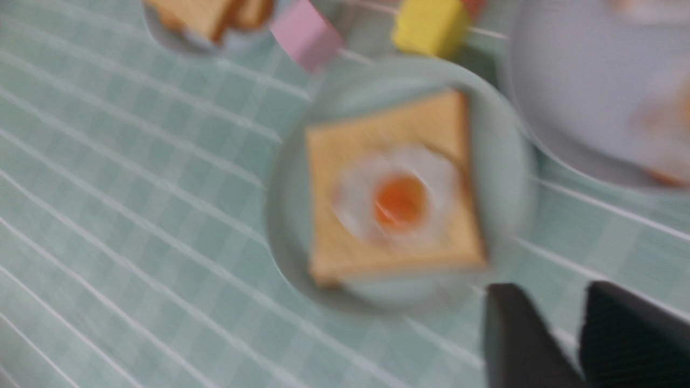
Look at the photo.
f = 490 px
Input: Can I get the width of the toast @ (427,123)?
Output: 0.108 metres
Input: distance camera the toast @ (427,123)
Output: 0.311 metres
